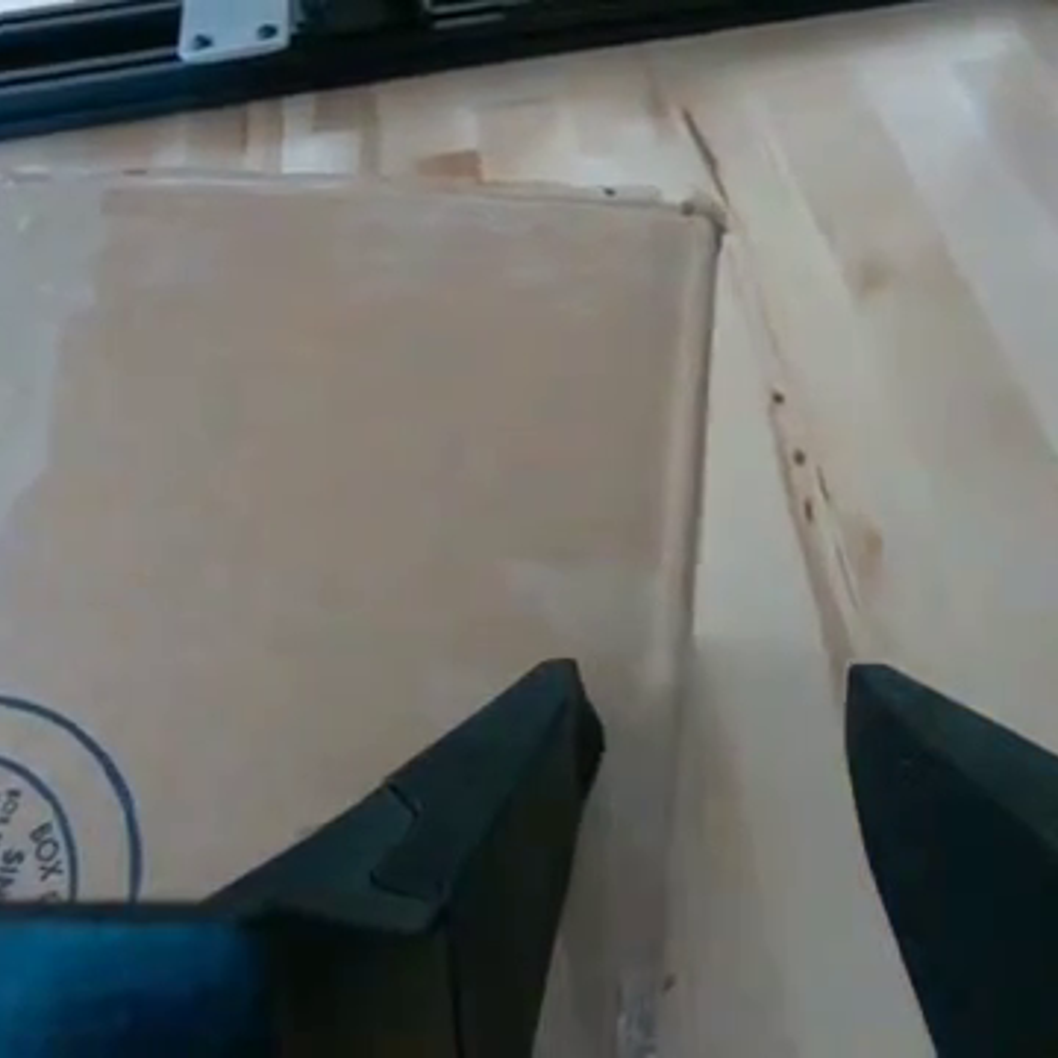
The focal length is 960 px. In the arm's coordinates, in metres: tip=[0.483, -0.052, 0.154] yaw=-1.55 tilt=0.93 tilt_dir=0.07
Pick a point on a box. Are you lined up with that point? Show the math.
Box: pixel (183, 459)
Spot straight below the gripper: (708, 953)
Error right in the picture: about -0.075 m
Error up in the picture: about 0.042 m
Picture right, in the arm's axes = (cos(yaw), sin(yaw)) = (cos(-1.55), sin(-1.55)) = (0.021, -1.000)
Picture up, in the arm's axes = (-sin(yaw), cos(yaw)) = (1.000, 0.021)
Move = error right * picture right + error up * picture up = -0.075 * (0.021, -1.000) + 0.042 * (1.000, 0.021) = (0.040, 0.076) m
Goal = tip + move = (0.483, -0.052) + (0.040, 0.076) = (0.523, 0.024) m
Length of the move = sqrt(0.040^2 + 0.076^2) = 0.086 m
Lined up (within 0.02 m)? 0.086 >= 0.02, so no
